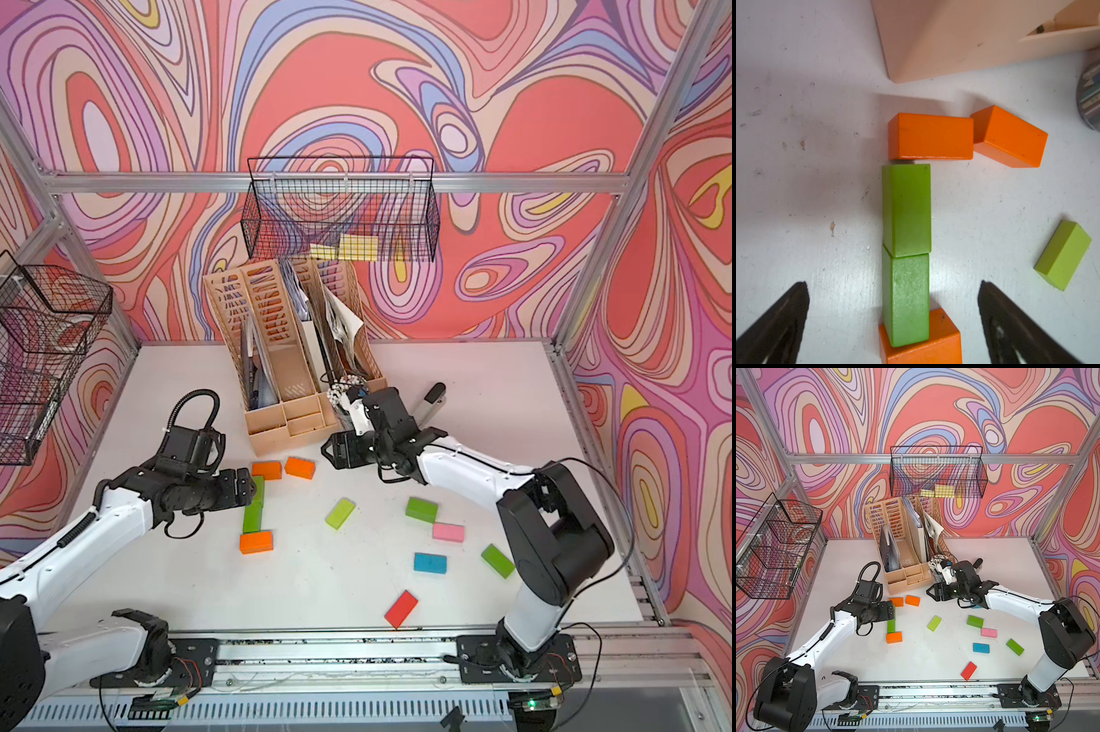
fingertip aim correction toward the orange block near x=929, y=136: 3 cm to the right / 5 cm up
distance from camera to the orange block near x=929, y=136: 14 cm
